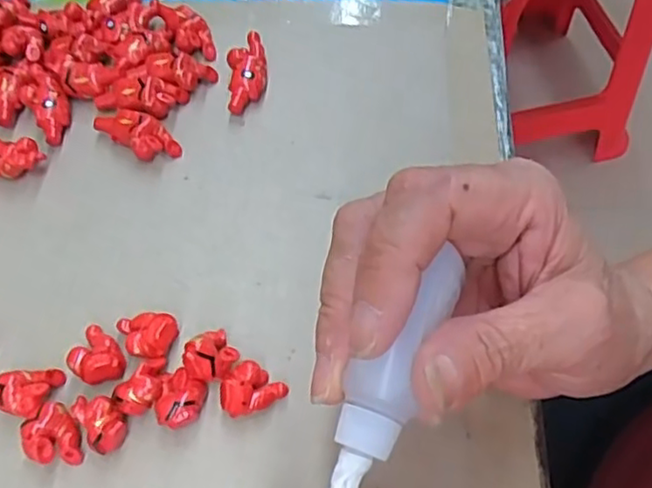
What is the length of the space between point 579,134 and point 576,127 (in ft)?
0.077

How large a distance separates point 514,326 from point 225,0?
0.864 feet

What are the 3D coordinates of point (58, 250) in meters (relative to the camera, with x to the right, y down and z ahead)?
(-0.117, 0.003, 0.286)

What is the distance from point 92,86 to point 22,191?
6.1 cm

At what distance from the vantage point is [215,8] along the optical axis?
0.359 metres

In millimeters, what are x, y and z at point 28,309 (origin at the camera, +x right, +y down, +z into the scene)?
(-124, 27, 273)

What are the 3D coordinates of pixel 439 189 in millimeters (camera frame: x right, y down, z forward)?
(30, -14, 171)

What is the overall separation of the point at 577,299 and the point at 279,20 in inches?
9.36

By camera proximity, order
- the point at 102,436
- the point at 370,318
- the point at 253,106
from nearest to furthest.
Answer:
the point at 370,318, the point at 102,436, the point at 253,106

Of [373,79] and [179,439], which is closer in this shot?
[179,439]

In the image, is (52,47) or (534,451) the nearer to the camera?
(534,451)

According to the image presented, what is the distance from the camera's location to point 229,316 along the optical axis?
0.871ft

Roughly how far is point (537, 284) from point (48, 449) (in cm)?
17.7

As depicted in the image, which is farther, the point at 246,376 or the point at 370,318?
the point at 246,376

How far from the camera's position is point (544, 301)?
0.602ft

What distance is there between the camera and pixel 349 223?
0.190 meters

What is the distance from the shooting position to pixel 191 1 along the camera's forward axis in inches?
14.26

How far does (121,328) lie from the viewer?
25.9 cm

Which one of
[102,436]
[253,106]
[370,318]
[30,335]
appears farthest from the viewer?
[253,106]

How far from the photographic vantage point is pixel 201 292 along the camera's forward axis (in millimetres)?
271

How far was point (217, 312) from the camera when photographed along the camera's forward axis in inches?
10.49

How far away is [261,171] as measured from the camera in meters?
0.304

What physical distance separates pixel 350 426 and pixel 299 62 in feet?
0.700
